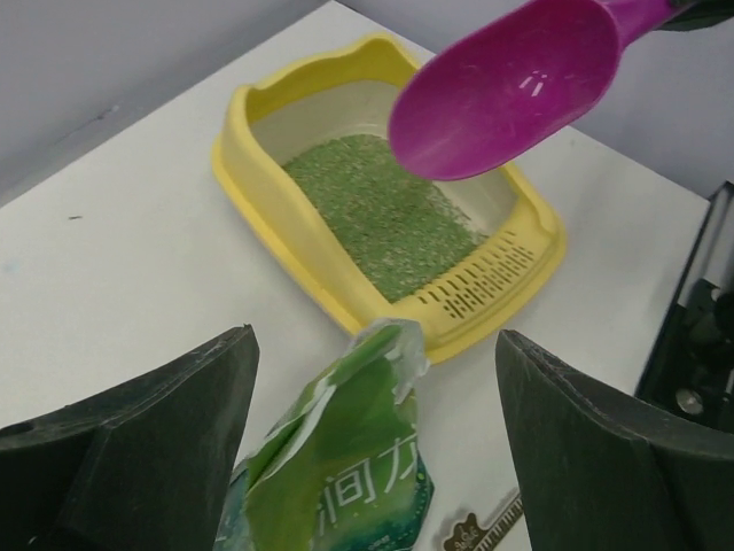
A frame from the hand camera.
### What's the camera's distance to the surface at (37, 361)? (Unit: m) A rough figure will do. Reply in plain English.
Its depth is about 0.49 meters.

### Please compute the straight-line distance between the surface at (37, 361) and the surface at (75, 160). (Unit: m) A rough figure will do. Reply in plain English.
Straight line: 0.26 meters.

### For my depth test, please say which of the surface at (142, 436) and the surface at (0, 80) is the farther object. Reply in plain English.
The surface at (0, 80), by depth.

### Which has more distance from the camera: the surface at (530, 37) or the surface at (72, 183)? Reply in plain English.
the surface at (72, 183)

